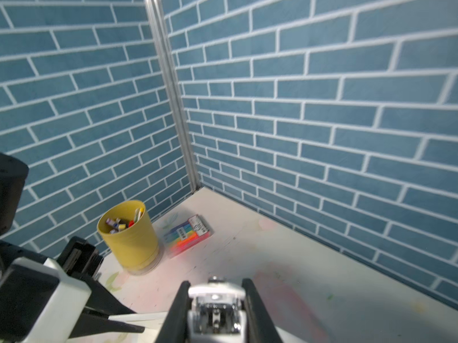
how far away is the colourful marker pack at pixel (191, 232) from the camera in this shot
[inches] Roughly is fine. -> 24
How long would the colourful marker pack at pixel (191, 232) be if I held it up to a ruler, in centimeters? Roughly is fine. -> 14
